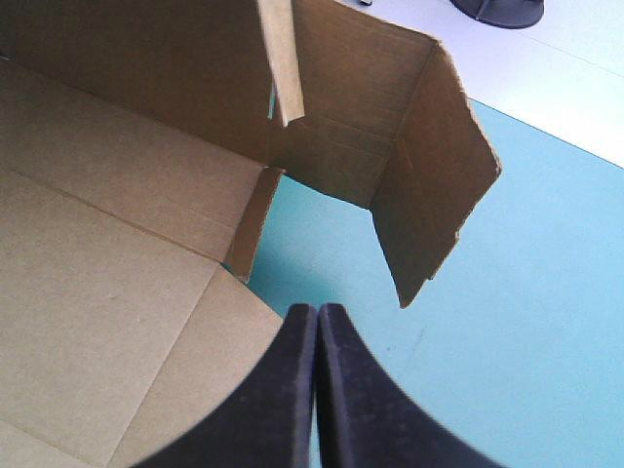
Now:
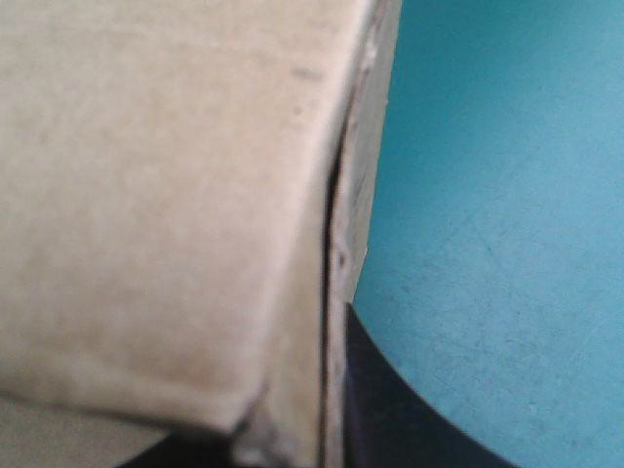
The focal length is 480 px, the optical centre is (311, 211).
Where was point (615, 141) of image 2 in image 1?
[327, 199]
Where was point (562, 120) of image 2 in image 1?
[305, 190]
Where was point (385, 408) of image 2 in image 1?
on the gripper
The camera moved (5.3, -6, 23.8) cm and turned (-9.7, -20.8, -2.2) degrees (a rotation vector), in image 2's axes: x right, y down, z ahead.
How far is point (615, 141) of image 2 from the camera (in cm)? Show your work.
Match in image 1: (327, 199)
Lens distortion: small
With the camera's turn undone = (327, 199) rotated by (9.7, 20.8, 2.2) degrees = (517, 115)
Parallax in x = 517 - 615 = -98 px
Pixels from centre = 517 - 311 = 206 px
Depth = (focal length * move right - pixels from centre * move ahead) / parallax = (480 * 5.3 - 206 * 23.8) / (-98) = (2544 - 4902.8) / (-98) = -2358.8 / (-98) = 24.1 cm
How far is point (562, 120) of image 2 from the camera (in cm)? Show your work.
Match in image 1: (305, 190)
Lens distortion: small
With the camera's turn undone = (305, 190) rotated by (9.7, 20.8, 2.2) degrees = (492, 105)
Parallax in x = 492 - 562 = -70 px
Pixels from centre = 492 - 311 = 181 px
Depth = (focal length * move right - pixels from centre * move ahead) / parallax = (480 * 5.3 - 181 * 23.8) / (-70) = (2544 - 4307.8) / (-70) = -1763.8 / (-70) = 25.2 cm
